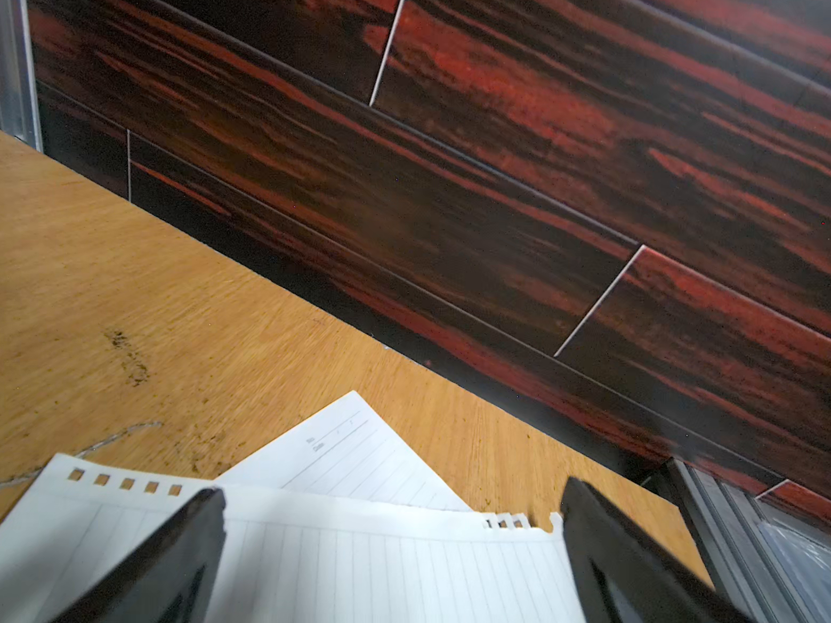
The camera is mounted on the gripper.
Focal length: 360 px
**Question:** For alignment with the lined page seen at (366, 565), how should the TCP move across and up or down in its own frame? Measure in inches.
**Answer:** Left: 0.3 inches; down: 3.3 inches.

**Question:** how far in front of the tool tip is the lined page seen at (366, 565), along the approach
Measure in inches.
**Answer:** 1.3 inches.

